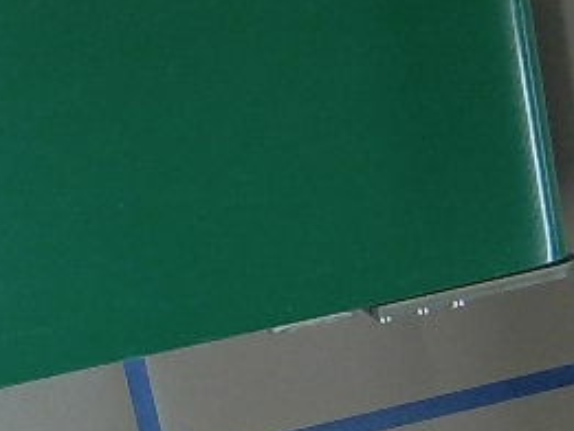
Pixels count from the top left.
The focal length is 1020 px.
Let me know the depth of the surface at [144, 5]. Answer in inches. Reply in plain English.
From where the picture was taken, the surface at [144, 5] is about 14.6in away.
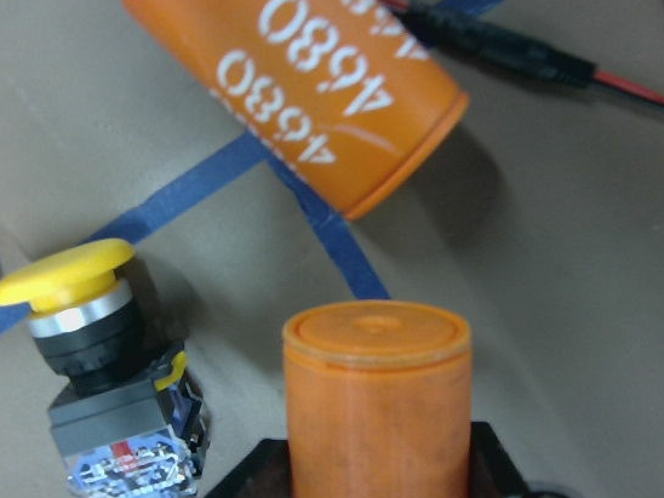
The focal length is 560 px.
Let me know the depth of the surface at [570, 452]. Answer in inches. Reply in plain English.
From where the picture was taken, the surface at [570, 452] is about 7.8in away.
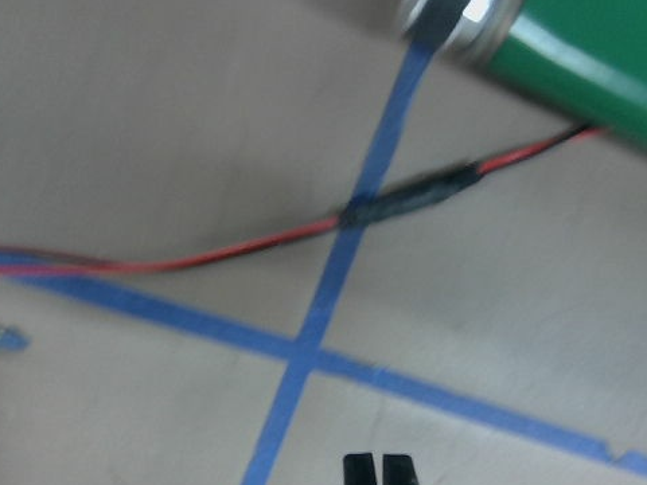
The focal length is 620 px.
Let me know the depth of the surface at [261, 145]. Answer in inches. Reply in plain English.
From where the picture was taken, the surface at [261, 145] is about 9.5in away.
